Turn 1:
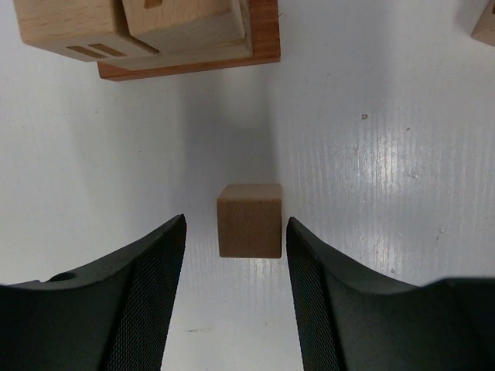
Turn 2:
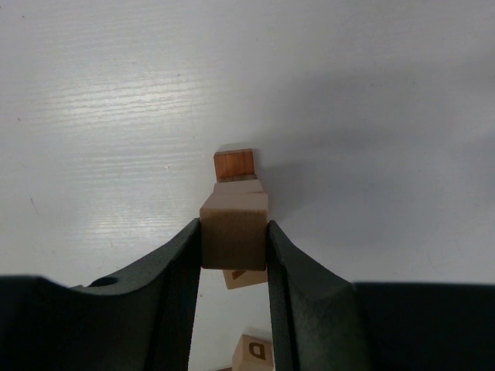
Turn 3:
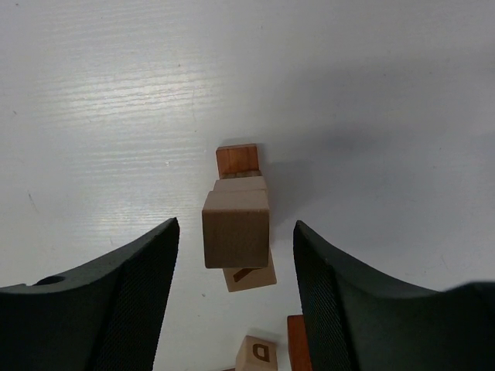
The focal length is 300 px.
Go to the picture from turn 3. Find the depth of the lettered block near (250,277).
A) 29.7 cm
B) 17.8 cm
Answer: B
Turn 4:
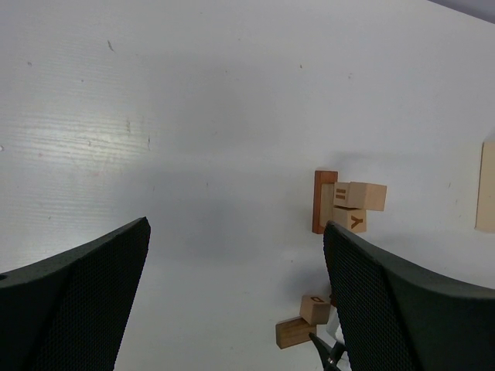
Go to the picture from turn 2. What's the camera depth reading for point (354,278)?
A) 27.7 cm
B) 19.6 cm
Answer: A
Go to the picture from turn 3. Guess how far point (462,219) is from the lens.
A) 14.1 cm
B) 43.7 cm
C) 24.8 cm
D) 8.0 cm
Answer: C
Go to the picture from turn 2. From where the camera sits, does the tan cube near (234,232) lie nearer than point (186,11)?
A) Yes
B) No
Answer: A
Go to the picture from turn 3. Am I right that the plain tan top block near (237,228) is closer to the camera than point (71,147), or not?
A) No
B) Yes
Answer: B
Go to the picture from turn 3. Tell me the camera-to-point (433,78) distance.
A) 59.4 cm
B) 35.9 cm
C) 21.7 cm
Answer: C
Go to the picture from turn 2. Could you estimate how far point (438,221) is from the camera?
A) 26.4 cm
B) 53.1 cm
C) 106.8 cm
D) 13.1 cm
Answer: A
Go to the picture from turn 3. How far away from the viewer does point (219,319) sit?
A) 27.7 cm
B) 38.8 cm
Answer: A
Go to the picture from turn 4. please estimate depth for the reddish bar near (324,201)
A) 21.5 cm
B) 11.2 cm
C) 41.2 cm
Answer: C
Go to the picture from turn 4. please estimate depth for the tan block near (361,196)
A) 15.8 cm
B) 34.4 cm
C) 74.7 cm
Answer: B
